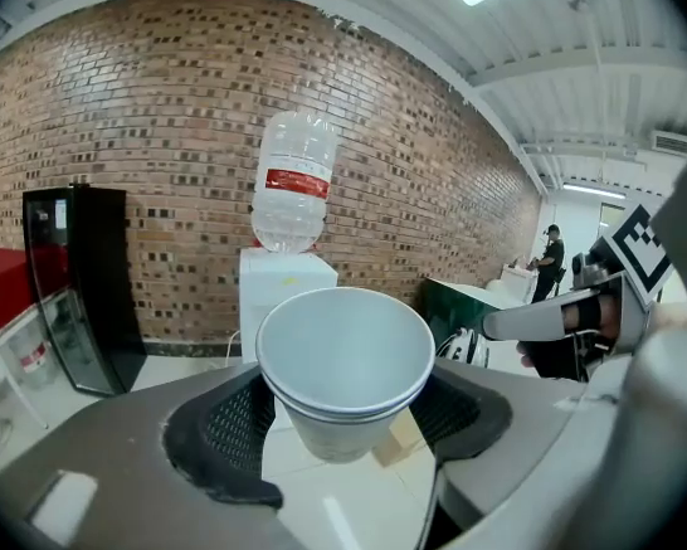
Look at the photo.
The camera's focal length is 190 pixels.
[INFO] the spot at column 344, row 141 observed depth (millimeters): 958
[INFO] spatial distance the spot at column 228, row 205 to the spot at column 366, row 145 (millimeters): 886
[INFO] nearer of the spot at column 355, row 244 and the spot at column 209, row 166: spot at column 209, row 166
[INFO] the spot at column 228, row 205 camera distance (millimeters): 836
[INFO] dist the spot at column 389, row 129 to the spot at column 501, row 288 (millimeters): 2495
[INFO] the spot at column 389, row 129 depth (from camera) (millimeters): 1034
